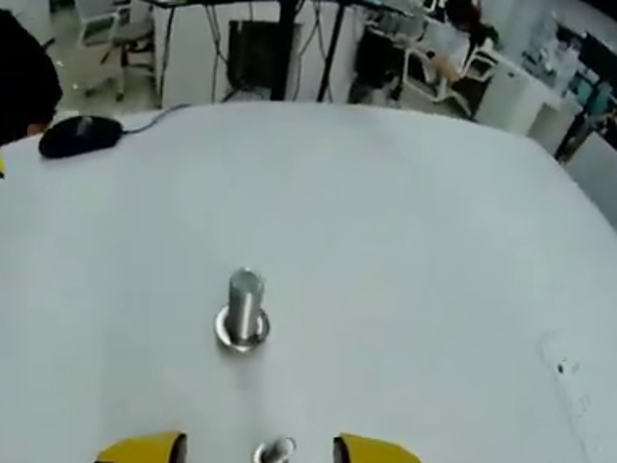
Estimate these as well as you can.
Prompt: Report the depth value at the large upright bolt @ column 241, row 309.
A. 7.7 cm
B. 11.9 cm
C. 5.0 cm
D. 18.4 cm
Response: D.

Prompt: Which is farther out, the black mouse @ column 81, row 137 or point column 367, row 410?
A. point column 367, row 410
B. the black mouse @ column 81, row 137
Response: B.

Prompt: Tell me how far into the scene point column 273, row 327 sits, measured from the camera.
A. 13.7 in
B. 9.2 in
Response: B.

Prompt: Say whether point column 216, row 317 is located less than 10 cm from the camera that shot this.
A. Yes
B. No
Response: B.

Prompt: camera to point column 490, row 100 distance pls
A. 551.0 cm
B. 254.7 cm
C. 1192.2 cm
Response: B.

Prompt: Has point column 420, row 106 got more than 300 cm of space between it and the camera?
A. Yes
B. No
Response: B.

